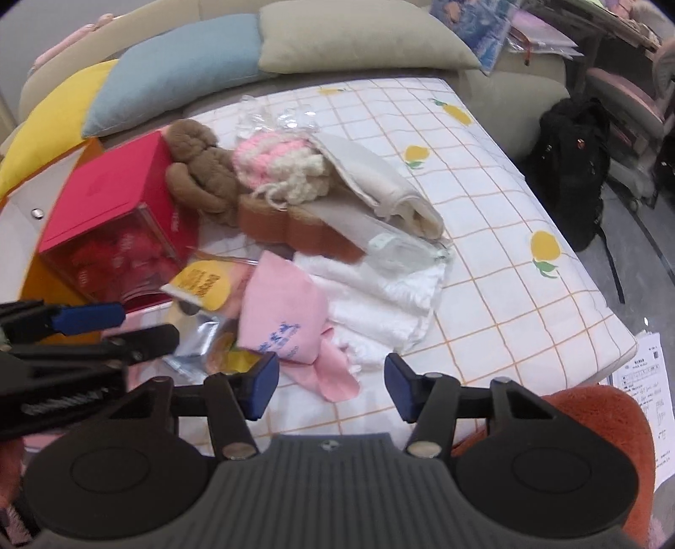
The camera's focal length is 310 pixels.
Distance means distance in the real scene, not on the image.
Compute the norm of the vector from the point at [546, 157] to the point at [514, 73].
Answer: 238 millimeters
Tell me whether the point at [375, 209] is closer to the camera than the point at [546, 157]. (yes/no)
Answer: yes
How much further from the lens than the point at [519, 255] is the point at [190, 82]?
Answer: 195 millimeters
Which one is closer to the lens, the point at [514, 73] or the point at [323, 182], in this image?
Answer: the point at [323, 182]
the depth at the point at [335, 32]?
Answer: 457 millimeters
